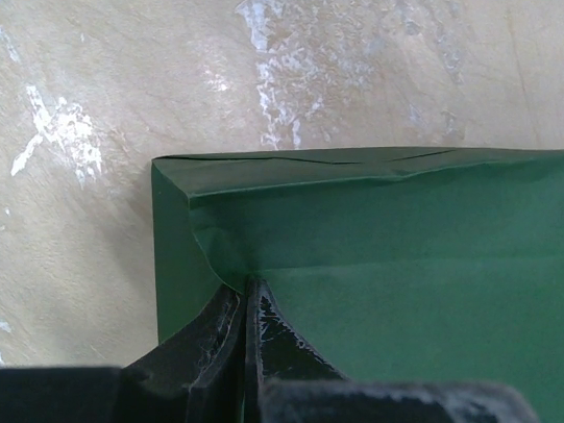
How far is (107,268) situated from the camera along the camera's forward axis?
0.609ft

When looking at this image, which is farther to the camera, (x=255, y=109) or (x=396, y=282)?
(x=255, y=109)

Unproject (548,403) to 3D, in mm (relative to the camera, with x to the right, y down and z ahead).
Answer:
(113, 81, 190)

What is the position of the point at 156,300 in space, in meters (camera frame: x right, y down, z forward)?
(-0.055, 0.039, 0.193)

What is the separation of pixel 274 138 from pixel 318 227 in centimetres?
5.9

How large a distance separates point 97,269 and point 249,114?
94mm

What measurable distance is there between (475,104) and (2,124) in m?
0.230

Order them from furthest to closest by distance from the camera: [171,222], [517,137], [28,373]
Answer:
1. [517,137]
2. [171,222]
3. [28,373]

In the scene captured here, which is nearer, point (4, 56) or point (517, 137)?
point (4, 56)

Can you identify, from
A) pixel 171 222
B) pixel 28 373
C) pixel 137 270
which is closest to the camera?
pixel 28 373

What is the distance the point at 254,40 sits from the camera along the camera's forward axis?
0.664 ft

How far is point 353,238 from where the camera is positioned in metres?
0.174

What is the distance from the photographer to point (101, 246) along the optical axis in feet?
0.605

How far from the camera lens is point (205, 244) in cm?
15.1

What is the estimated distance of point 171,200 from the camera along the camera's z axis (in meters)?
0.165

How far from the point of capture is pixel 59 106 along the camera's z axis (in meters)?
0.176

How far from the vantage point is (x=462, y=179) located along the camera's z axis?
179mm

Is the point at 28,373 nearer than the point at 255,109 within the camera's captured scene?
Yes

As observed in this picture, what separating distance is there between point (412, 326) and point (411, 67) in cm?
13.2

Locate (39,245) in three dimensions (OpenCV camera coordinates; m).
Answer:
(-0.097, 0.013, 0.176)

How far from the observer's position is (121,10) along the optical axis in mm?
182

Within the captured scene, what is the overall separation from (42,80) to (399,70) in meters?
0.166

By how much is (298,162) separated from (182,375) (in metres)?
0.131
